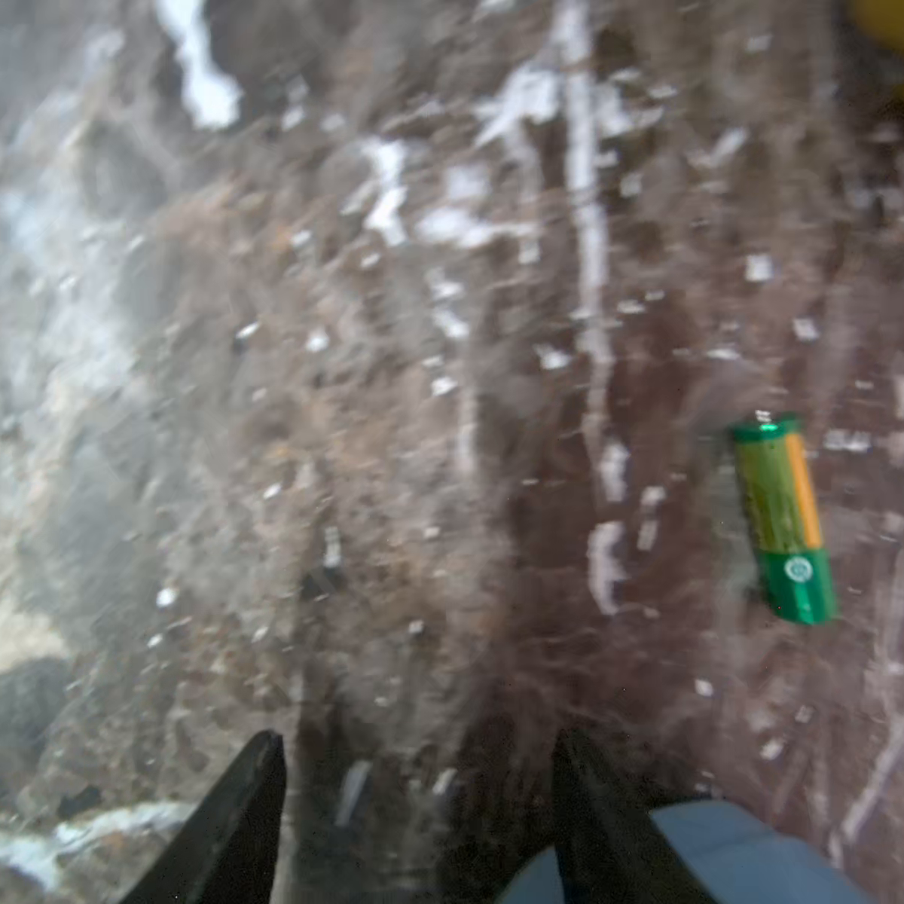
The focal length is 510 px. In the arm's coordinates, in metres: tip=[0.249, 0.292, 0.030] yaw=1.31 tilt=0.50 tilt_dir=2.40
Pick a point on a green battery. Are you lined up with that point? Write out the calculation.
Green battery: pixel (780, 500)
Where the gripper would land: (396, 702)
Gap right in the image ~ 0.093 m
Gap up in the image ~ 0.042 m
Image right, in the arm's axes = (cos(yaw), sin(yaw)) = (cos(1.31), sin(1.31)) = (0.258, 0.966)
Image up, in the arm's axes = (-sin(yaw), cos(yaw)) = (-0.966, 0.258)
Move = gap right * image right + gap up * image up = 0.093 * (0.258, 0.966) + 0.042 * (-0.966, 0.258) = (-0.017, 0.101) m
Goal = tip + move = (0.249, 0.292) + (-0.017, 0.101) = (0.232, 0.393) m
Distance to move = sqrt((-0.017)**2 + 0.101**2) = 0.102 m
Lined up (within 0.02 m)? 0.102 >= 0.02, so no
